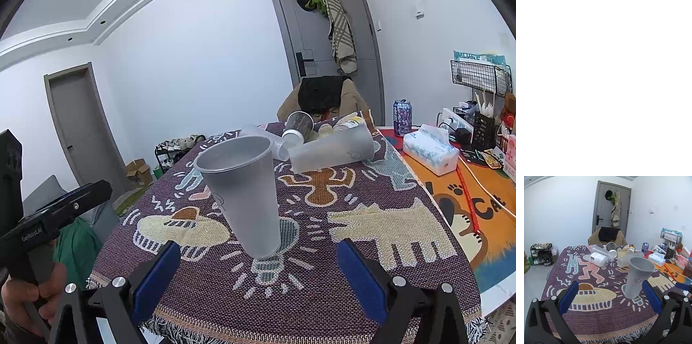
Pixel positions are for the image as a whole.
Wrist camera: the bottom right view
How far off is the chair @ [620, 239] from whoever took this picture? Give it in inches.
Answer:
Approximately 42.5 in.
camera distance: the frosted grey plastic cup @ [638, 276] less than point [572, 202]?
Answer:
Yes
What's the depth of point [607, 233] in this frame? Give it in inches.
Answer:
About 45.6 in.
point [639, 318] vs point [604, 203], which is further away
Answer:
Point [604, 203], it's more distant.
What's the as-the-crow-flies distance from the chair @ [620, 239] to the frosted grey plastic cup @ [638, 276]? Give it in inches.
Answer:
About 36.7 in.
